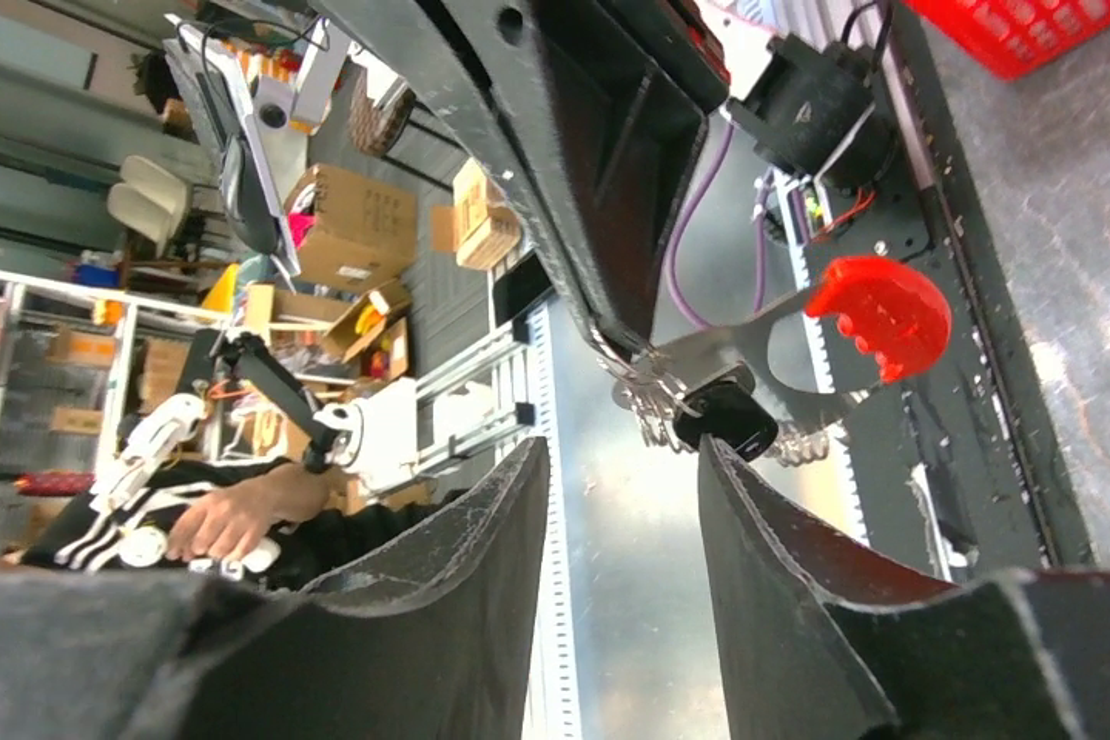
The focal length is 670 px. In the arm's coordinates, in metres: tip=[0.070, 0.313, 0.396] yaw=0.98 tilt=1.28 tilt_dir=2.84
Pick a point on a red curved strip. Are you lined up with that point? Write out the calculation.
Red curved strip: pixel (885, 310)
Going straight down, the gripper lands at: (1059, 515)
Error right in the picture ≈ 0.044 m (as if seen from straight overhead; perspective puts the point's pixel left of the landing spot)
Error up in the picture ≈ 0.035 m
Picture right, in the arm's axes = (cos(yaw), sin(yaw)) = (cos(0.98), sin(0.98)) = (0.557, 0.830)
Picture up, in the arm's axes = (-sin(yaw), cos(yaw)) = (-0.830, 0.557)
Move = error right × picture right + error up × picture up = 0.044 × (0.557, 0.830) + 0.035 × (-0.830, 0.557) = (-0.005, 0.056) m
Goal = tip + move = (0.070, 0.313) + (-0.005, 0.056) = (0.065, 0.369) m
Length of the move = √((-0.005)² + 0.056²) = 0.056 m
Lined up (within 0.02 m)? 0.056 ≥ 0.02, so no
